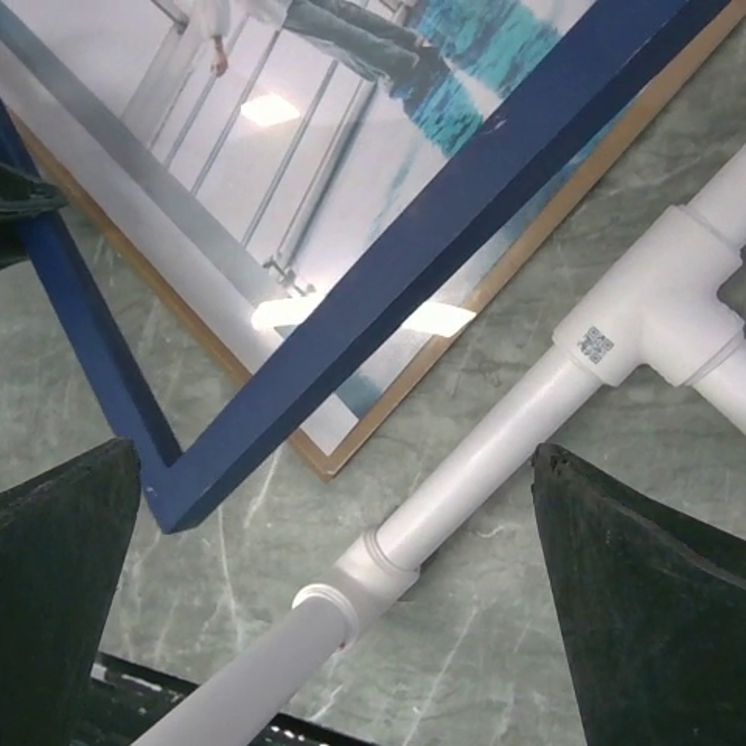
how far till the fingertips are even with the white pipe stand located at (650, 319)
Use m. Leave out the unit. 0.092
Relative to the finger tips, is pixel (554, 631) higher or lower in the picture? lower
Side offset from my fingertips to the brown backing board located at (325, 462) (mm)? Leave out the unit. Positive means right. -12
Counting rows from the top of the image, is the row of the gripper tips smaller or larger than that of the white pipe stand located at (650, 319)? larger
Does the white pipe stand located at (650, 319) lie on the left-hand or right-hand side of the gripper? right
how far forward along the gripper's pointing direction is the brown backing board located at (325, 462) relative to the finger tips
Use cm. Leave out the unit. 10.6
